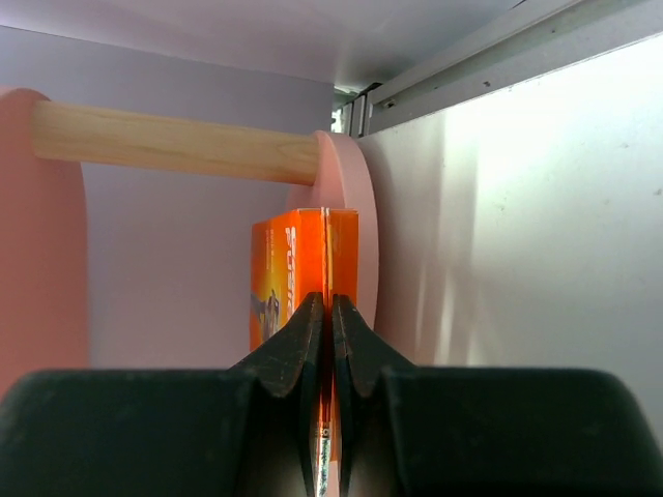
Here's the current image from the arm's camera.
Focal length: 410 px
Are the camera and the spot at (135, 86) less than 200 mm apart? Write 1 for yes and 0 for no. Answer: 0
Are the camera and the spot at (382, 70) less than 400 mm apart? Write 1 for yes and 0 for no. Answer: 1
Are the camera and the spot at (254, 364) less than 100 mm apart? Write 1 for yes and 0 for no. Answer: 1
Are the camera and the spot at (599, 350) less than 70 mm apart? Write 1 for yes and 0 for no. Answer: 0
